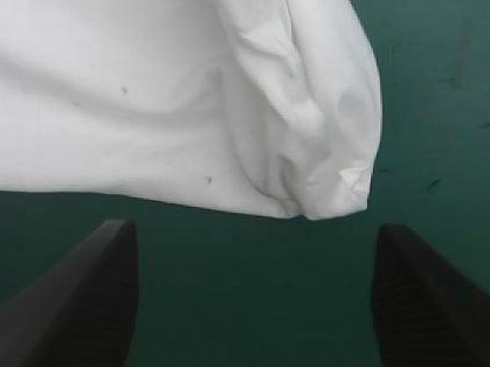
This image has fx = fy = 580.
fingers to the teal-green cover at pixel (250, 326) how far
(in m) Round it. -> roughly 0.13 m
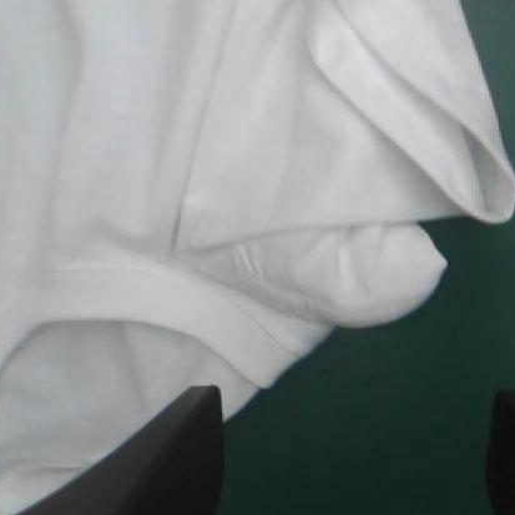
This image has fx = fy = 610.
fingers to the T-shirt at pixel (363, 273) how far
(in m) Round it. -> roughly 0.12 m
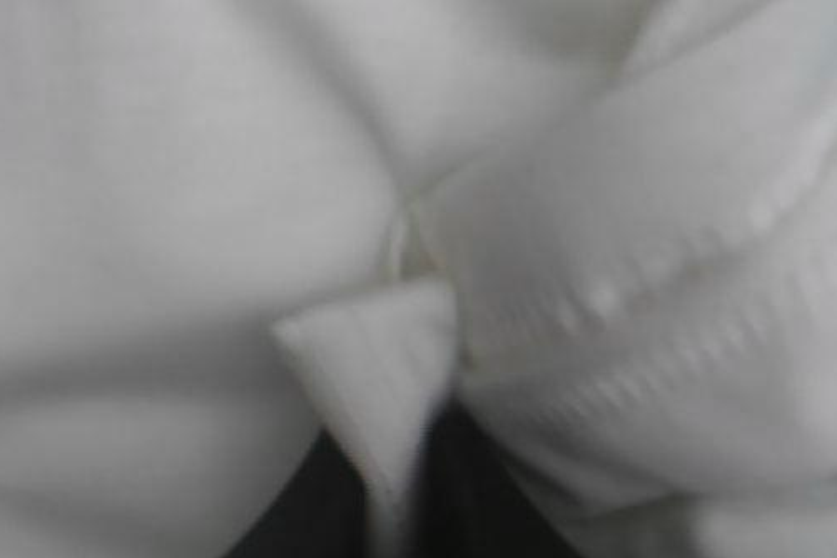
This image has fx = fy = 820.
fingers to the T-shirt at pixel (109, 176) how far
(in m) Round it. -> roughly 0.06 m
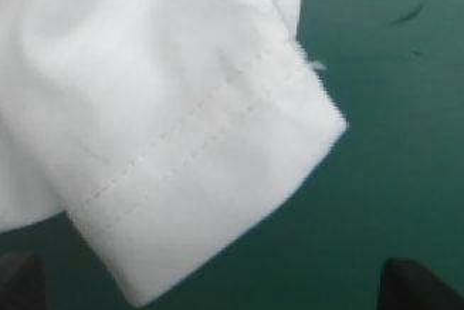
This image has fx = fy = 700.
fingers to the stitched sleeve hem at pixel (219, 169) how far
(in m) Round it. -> roughly 0.03 m
